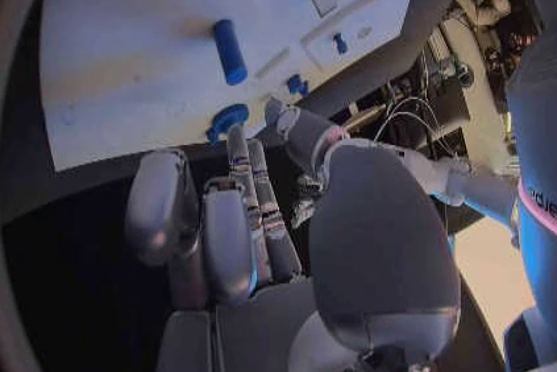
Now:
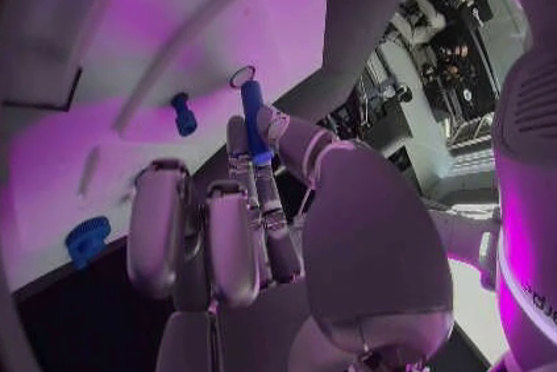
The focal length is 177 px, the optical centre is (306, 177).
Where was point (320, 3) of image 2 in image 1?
[406, 0]
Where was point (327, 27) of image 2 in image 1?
[406, 11]
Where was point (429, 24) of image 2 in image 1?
[494, 7]
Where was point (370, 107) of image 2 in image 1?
[430, 82]
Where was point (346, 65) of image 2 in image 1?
[414, 37]
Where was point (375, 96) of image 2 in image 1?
[436, 73]
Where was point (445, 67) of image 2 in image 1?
[510, 55]
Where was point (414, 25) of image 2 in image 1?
[478, 6]
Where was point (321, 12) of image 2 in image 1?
[405, 4]
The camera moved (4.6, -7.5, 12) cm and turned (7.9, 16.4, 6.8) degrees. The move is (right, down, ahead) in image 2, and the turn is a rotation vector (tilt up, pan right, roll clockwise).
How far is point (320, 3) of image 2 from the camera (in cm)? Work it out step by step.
Match in image 1: (406, 0)
Lens distortion: too large to triangulate
Depth: about 10.9 cm
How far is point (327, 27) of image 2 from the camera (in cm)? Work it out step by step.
Match in image 1: (406, 11)
Lens distortion: too large to triangulate
Depth: about 14.6 cm
